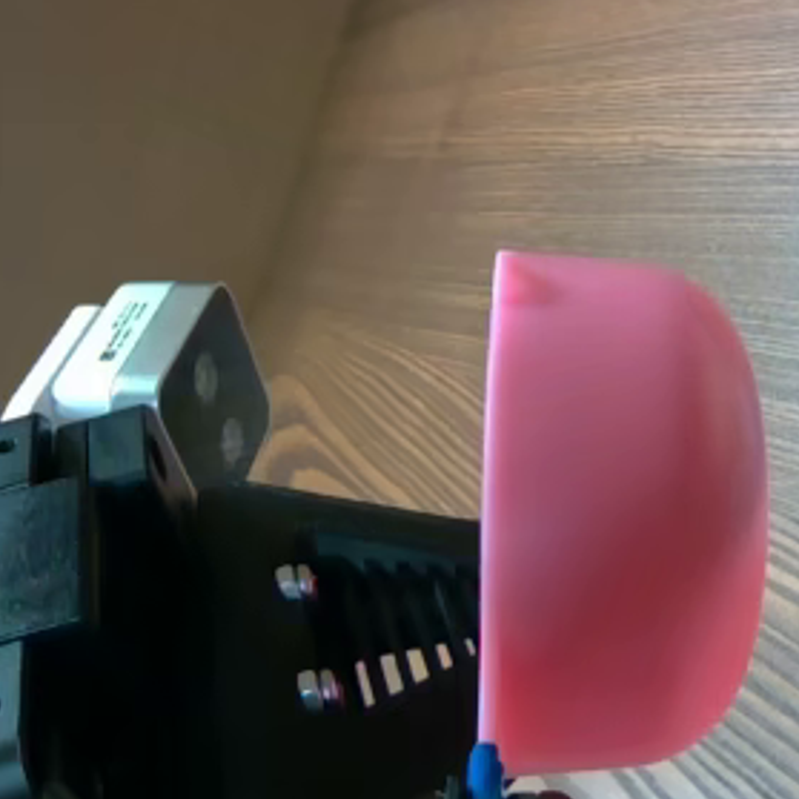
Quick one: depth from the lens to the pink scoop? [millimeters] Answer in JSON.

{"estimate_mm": 109}

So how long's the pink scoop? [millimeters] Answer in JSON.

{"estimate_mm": 65}

